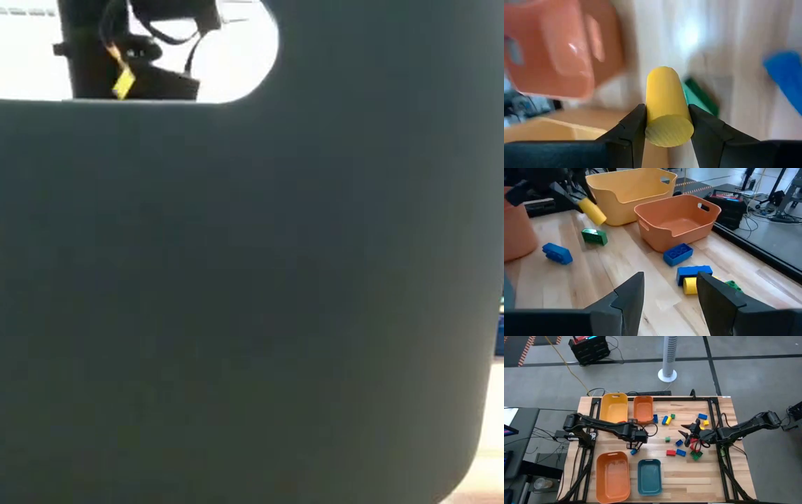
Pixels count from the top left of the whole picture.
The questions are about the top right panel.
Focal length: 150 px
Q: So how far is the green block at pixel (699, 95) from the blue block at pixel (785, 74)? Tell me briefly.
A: Around 85 millimeters, point to point.
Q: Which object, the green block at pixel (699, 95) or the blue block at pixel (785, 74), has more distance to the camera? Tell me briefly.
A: Farther: the green block
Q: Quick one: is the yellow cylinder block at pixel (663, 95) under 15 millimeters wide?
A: no
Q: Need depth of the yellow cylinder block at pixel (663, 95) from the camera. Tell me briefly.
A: Maybe 95 millimeters.
